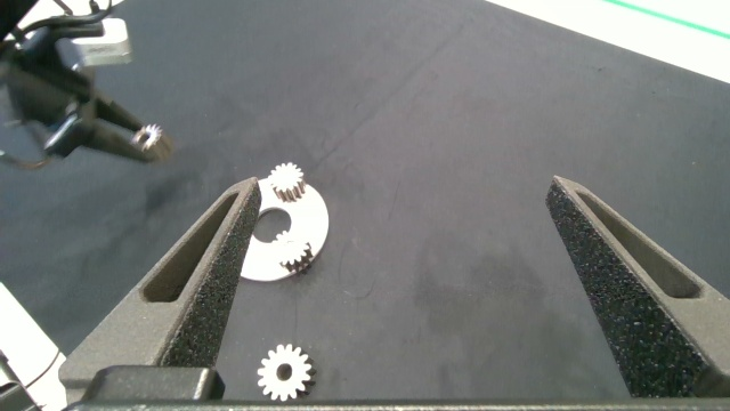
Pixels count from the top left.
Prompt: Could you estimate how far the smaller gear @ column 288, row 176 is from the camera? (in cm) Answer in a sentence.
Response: The distance between the lens and the smaller gear @ column 288, row 176 is 44cm.

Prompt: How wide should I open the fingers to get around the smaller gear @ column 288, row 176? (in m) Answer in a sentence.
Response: The breadth of the smaller gear @ column 288, row 176 is about 0.04m.

